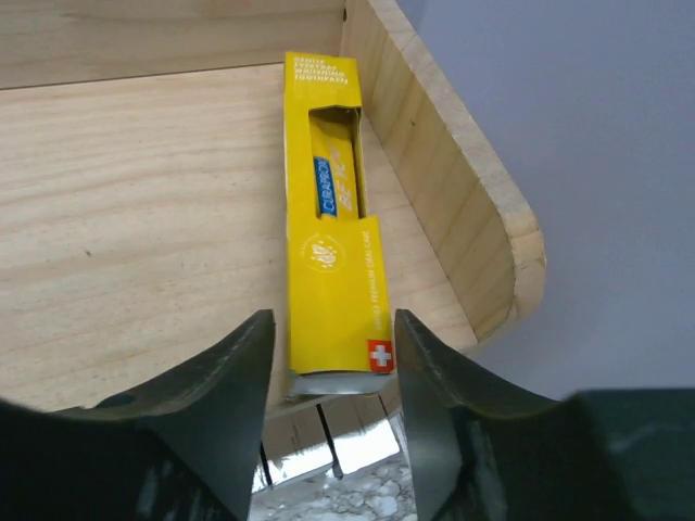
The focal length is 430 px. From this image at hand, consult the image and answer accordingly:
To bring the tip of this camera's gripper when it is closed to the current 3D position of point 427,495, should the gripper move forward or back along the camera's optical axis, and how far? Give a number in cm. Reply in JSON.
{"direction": "back", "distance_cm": 6.3}

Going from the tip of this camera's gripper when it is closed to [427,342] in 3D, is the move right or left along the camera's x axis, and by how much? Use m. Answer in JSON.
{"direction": "right", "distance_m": 0.026}

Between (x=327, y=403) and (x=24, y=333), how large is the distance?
22.0 cm

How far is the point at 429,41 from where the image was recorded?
0.408m

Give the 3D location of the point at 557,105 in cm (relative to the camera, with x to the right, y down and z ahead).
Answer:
(13.8, -10.5, 28.2)

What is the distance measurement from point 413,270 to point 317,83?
98mm

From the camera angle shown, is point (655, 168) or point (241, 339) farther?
point (655, 168)

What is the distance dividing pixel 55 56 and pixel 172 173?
0.269ft

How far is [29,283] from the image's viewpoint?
16.6 cm

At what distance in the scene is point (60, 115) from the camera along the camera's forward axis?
208 millimetres

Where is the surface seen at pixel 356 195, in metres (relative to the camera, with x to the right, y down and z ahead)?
(0.003, -0.028, 0.177)

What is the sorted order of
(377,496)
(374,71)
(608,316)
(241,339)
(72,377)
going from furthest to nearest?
1. (377,496)
2. (608,316)
3. (374,71)
4. (72,377)
5. (241,339)

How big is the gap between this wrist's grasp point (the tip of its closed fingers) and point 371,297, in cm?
1.7

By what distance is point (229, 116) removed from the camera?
0.742 ft

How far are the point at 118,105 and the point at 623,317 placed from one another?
31.9 cm

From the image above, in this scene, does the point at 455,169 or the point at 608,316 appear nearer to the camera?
the point at 455,169

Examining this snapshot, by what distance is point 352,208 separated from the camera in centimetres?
17.3

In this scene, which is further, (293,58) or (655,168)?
(655,168)

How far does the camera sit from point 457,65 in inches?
14.66

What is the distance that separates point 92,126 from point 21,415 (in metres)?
0.210

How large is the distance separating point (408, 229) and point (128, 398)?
157mm

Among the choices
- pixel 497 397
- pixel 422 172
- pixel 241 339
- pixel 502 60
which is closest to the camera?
pixel 497 397

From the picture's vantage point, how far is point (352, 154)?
18.9 cm

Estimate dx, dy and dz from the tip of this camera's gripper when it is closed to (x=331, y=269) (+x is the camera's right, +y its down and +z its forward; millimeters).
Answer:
(-1, -17, 7)

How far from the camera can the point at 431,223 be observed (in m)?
0.202

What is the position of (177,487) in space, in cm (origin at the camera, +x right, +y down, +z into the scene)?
(-2.7, 3.6, 6.7)

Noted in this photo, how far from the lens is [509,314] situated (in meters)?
0.165
